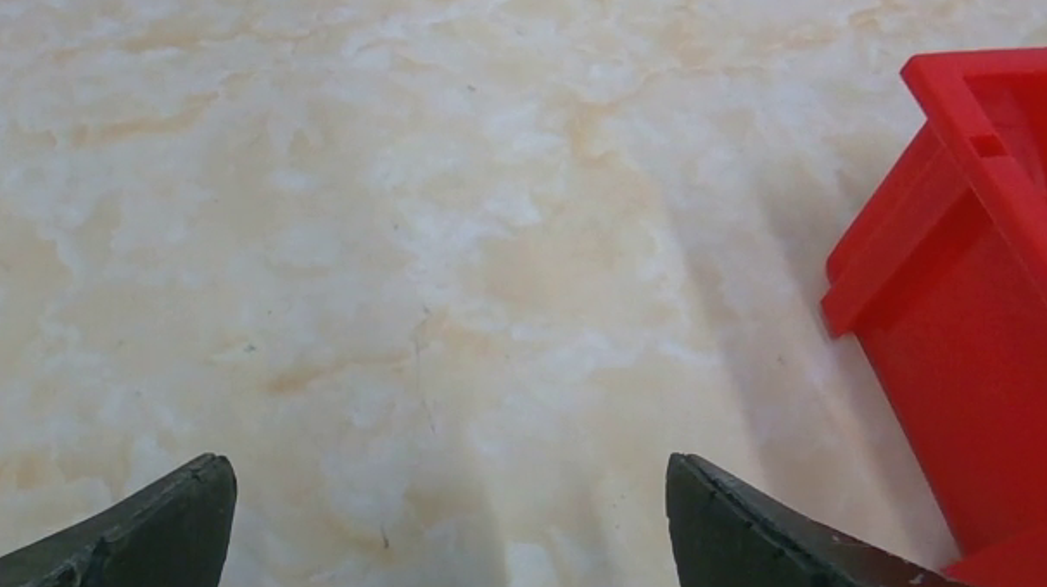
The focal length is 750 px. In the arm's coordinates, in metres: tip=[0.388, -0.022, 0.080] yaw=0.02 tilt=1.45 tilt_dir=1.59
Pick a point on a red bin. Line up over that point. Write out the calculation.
Red bin: at (1018, 370)
Going straight down, the gripper lands at: (451, 578)
Gap right in the image ≈ 0.138 m
Gap up in the image ≈ 0.033 m
Image right, in the arm's axes = (cos(yaw), sin(yaw)) = (cos(0.02), sin(0.02)) = (1.000, 0.020)
Image up, in the arm's axes = (-sin(yaw), cos(yaw)) = (-0.020, 1.000)
Move = gap right × image right + gap up × image up = 0.138 × (1.000, 0.020) + 0.033 × (-0.020, 1.000) = (0.137, 0.036) m
New position = tip + move = (0.388, -0.022) + (0.137, 0.036) = (0.525, 0.014) m
Distance to move = √(0.137² + 0.036²) = 0.142 m
Lined up to begin with (within 0.02 m)? 0.142 ≥ 0.02, so no
